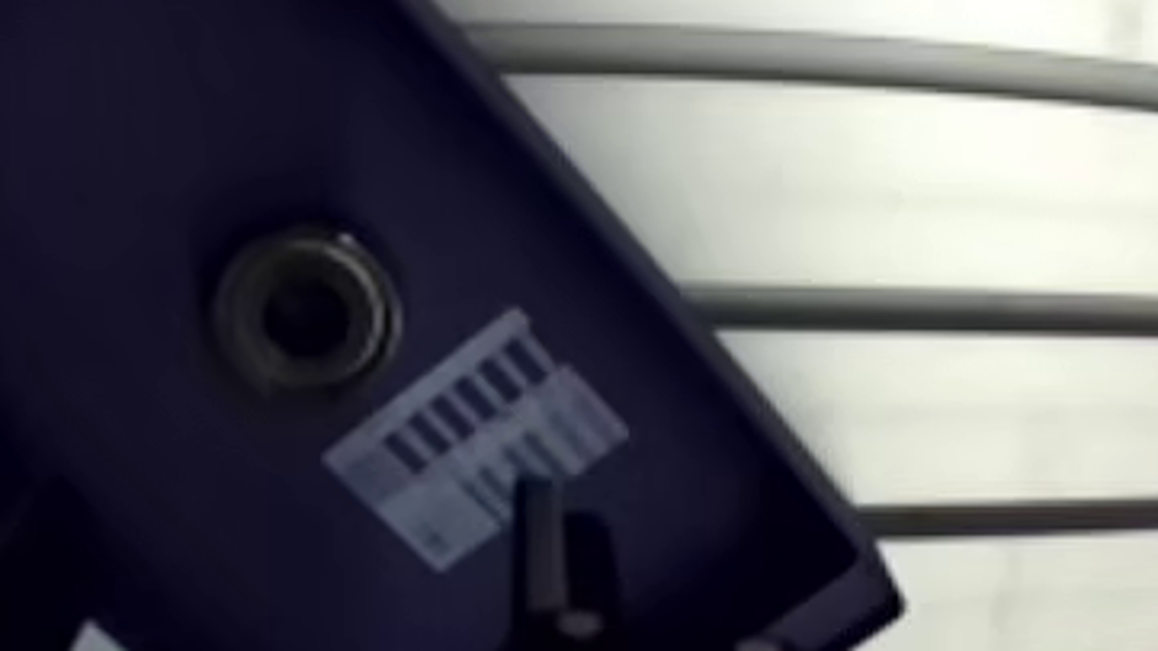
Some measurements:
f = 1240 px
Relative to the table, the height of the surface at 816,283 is zero inches.
